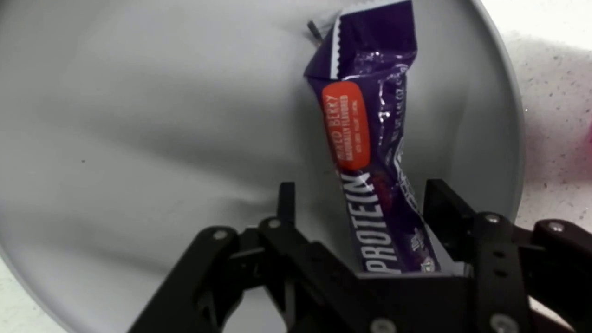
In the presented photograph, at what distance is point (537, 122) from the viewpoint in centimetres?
16.5

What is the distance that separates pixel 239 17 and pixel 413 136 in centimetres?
9.8

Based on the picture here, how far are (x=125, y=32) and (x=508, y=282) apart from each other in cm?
17.2

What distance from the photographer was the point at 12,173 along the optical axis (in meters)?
0.17

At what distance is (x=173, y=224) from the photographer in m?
0.19

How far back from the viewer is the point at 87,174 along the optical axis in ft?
0.58

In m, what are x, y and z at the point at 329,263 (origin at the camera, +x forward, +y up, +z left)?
(0.091, -0.026, -0.009)

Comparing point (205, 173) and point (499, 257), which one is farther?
point (205, 173)

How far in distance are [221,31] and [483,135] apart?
130mm

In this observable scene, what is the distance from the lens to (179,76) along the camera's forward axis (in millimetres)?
160

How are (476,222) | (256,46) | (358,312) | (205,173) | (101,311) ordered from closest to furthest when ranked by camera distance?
(358,312), (476,222), (256,46), (205,173), (101,311)

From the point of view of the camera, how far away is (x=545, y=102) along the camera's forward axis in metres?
0.16

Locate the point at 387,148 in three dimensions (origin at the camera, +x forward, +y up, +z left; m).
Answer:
(0.142, 0.007, -0.038)

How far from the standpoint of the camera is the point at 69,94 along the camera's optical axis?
0.538 ft

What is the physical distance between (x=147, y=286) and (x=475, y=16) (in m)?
0.22

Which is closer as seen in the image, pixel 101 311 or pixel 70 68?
pixel 70 68

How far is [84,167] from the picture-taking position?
0.581ft
